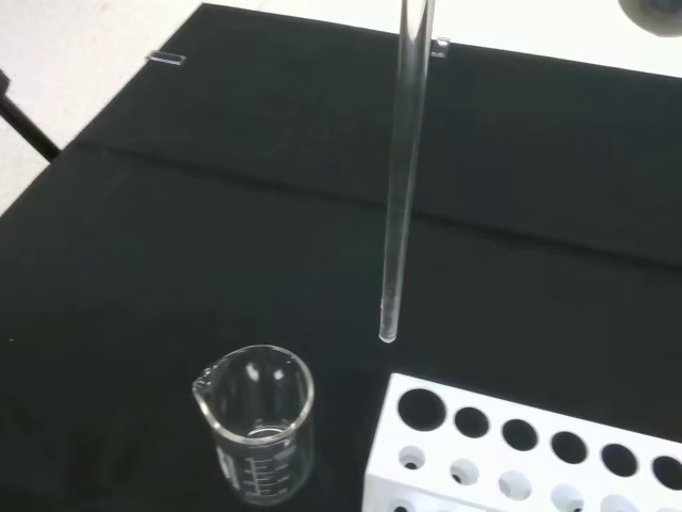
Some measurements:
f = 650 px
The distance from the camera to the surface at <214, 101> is 0.777 m.
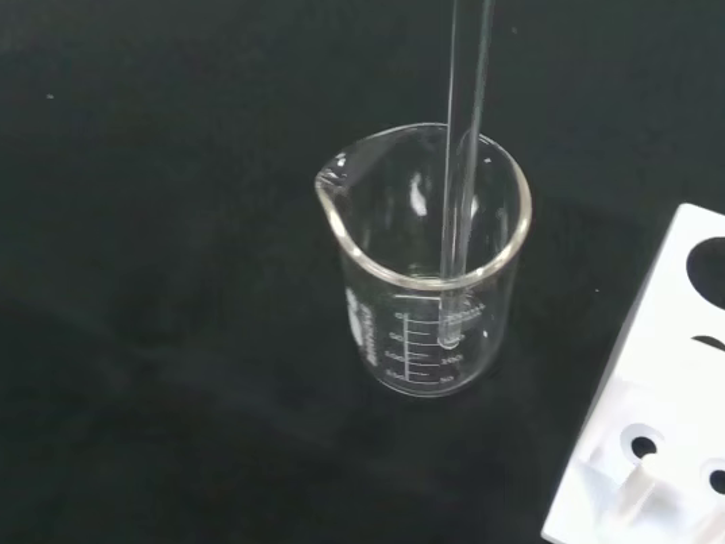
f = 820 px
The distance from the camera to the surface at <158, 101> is 0.439 m.
